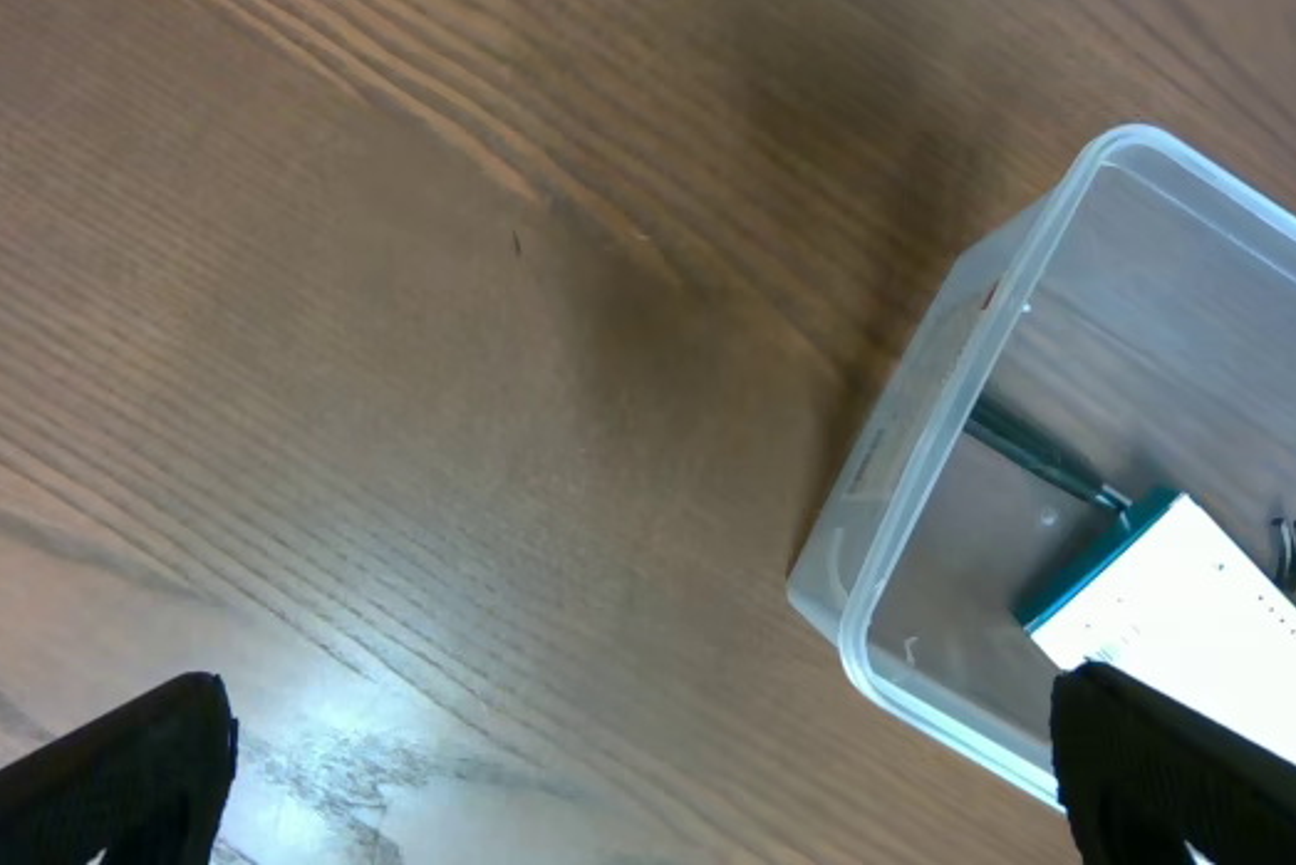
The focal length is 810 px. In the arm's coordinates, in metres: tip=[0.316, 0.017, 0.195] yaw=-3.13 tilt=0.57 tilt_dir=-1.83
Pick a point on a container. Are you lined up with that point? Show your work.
Container: at (1163, 318)
Going straight down, the gripper lands at: (573, 560)
Offset right in the image ≈ 0.248 m
Offset up in the image ≈ 0.101 m
Image right, in the arm's axes = (cos(yaw), sin(yaw)) = (cos(-3.13), sin(-3.13)) = (-1.000, -0.012)
Image up, in the arm's axes = (-sin(yaw), cos(yaw)) = (0.012, -1.000)
Move = offset right × image right + offset up × image up = 0.248 × (-1.000, -0.012) + 0.101 × (0.012, -1.000) = (-0.247, -0.104) m
Goal = tip + move = (0.316, 0.017) + (-0.247, -0.104) = (0.069, -0.087) m
Length of the move = √((-0.247)² + (-0.104)²) = 0.268 m
Lined up (within 0.02 m)? 0.268 ≥ 0.02, so no
